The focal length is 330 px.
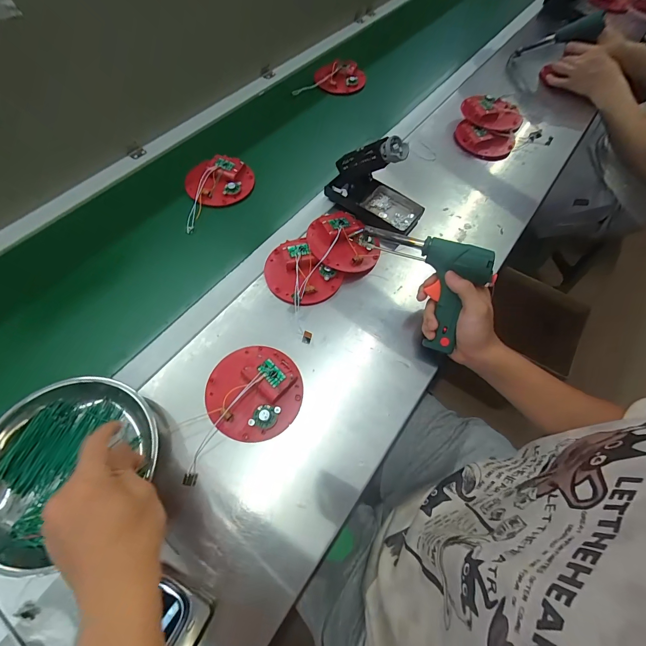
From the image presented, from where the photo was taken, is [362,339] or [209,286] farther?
[209,286]

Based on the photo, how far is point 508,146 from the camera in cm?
67.9

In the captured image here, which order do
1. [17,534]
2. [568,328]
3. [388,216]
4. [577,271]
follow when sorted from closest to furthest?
1. [17,534]
2. [388,216]
3. [568,328]
4. [577,271]

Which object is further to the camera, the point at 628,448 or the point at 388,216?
the point at 388,216

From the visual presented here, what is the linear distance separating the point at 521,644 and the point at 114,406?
443 millimetres

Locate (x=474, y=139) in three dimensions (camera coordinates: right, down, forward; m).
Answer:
(0.313, -0.381, 0.675)

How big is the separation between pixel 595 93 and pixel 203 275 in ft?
3.485

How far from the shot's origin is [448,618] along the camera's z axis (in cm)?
29.0

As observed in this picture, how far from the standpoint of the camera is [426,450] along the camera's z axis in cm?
52.9

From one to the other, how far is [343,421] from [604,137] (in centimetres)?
108.6

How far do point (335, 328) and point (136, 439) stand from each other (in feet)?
0.951

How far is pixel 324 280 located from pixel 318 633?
49.9 centimetres

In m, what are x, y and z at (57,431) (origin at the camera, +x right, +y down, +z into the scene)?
(-0.318, 0.129, 0.389)

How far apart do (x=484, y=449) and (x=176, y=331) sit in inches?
20.19

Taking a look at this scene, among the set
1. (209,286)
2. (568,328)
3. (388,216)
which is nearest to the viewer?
(388,216)

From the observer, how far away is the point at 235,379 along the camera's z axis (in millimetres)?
421

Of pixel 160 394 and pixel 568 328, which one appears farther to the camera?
pixel 568 328

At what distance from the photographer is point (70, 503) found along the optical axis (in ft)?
0.809

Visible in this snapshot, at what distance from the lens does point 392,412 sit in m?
0.426

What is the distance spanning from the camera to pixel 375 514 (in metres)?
0.548

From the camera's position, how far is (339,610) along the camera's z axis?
433 mm

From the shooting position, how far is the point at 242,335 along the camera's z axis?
1.527ft

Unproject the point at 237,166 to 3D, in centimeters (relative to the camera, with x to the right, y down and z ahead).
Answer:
(-16.0, -29.4, 61.2)
